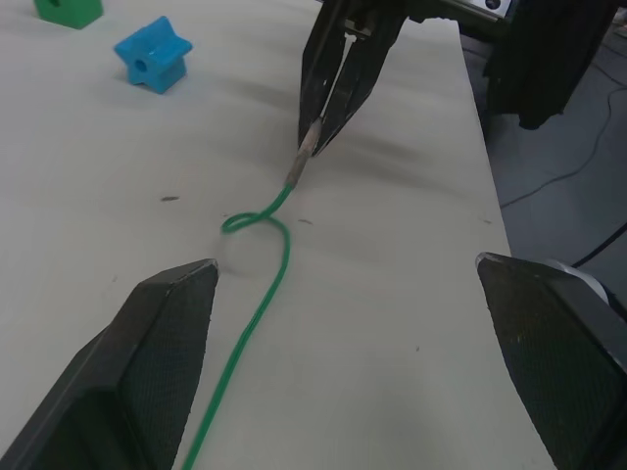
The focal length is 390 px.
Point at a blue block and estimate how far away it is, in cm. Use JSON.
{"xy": [152, 61], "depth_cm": 20.4}
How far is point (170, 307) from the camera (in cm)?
7.1
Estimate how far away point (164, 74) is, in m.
0.21
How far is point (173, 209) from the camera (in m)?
0.17
